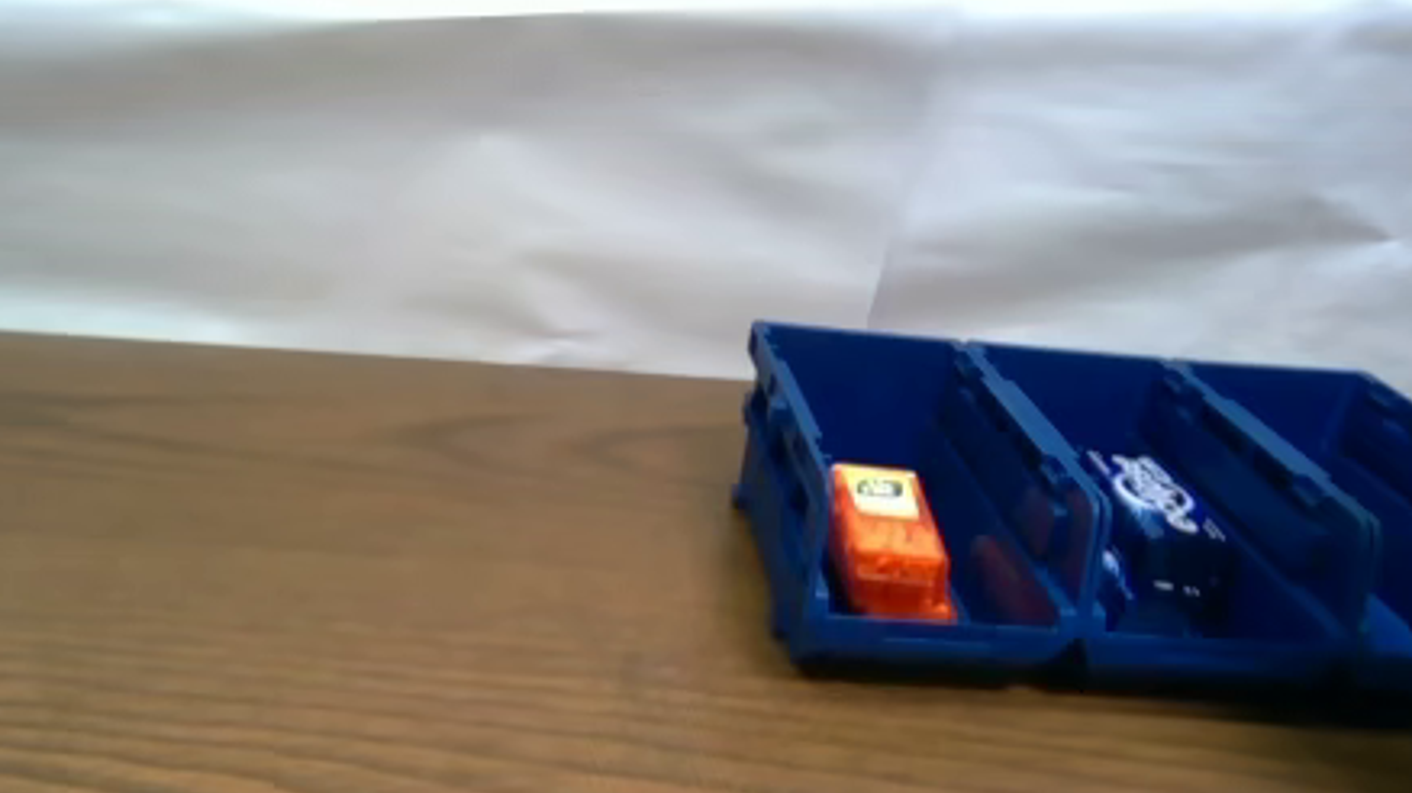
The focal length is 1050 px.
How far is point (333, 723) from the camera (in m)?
0.35
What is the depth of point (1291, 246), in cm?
58.0
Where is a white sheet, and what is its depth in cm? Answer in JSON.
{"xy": [459, 162], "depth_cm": 56.2}
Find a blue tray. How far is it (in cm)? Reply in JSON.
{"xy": [1374, 536], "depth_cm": 36.3}
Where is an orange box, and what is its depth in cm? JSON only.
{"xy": [888, 536], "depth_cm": 39.7}
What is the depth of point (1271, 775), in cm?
36.9
